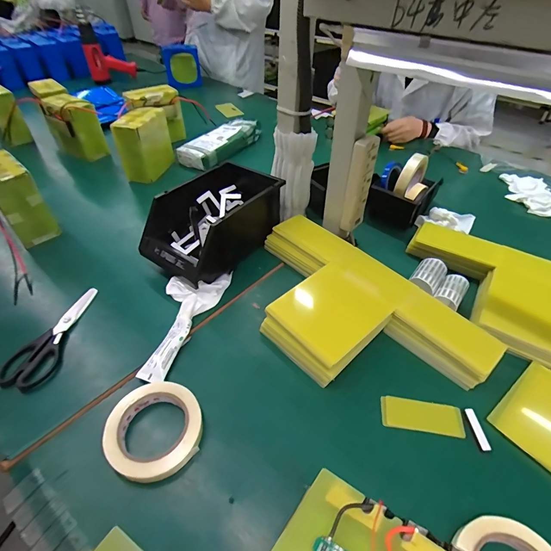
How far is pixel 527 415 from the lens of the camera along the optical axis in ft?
1.46

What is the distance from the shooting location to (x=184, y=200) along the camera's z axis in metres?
0.64

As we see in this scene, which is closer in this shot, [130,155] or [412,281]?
[412,281]

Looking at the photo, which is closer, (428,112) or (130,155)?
(130,155)

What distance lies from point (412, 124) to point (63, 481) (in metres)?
1.13

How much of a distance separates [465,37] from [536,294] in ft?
1.40

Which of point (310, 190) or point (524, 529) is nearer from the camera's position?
point (524, 529)

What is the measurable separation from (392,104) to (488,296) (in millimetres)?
821

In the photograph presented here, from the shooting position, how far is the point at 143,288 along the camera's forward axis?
23.62 inches

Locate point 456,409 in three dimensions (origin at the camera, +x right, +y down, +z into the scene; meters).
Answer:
(0.241, 0.179, 0.456)

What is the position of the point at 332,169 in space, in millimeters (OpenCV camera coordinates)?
(101, -187, 602)

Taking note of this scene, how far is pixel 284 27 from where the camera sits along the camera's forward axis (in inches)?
19.80

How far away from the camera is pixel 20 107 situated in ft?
3.07

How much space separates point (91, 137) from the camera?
91.0cm

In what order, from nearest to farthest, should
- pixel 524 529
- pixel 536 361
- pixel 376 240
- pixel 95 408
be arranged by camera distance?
pixel 524 529 < pixel 95 408 < pixel 536 361 < pixel 376 240

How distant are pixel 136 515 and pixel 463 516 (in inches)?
13.98

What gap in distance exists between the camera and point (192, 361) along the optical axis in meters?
0.50

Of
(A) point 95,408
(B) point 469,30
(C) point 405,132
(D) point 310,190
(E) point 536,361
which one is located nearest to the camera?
(B) point 469,30

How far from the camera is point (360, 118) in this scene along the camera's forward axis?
53.0cm

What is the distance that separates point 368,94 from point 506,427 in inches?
19.55

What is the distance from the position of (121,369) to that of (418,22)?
1.771ft

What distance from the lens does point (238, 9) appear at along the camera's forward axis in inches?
50.30

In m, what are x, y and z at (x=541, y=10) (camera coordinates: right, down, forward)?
(0.221, -0.220, 0.283)
